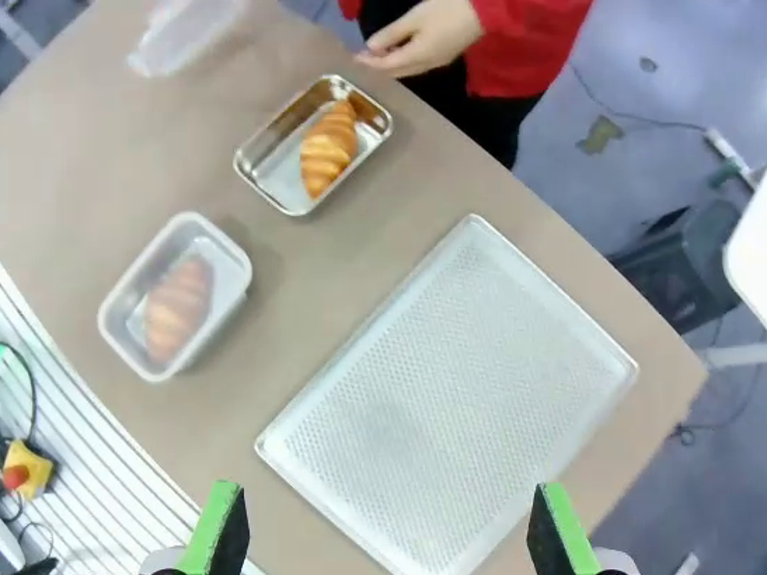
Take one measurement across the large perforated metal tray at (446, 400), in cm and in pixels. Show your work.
True span ≈ 41.2 cm
Edges: (341, 531), (563, 292)
Span in pixels = √((563 − 341)² + (531 − 292)²) = 326 px
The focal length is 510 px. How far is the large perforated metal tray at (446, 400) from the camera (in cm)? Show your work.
Distance from the camera = focal length × true span / span in pixels = 510 × 41.2 / 326 = 64.5 cm
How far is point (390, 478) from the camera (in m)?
0.60
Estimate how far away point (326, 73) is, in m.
0.65
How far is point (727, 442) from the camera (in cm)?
151.5
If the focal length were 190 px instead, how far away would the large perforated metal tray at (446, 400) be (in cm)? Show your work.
Distance from the camera = focal length × true span / span in pixels = 190 × 41.2 / 326 = 24.0 cm
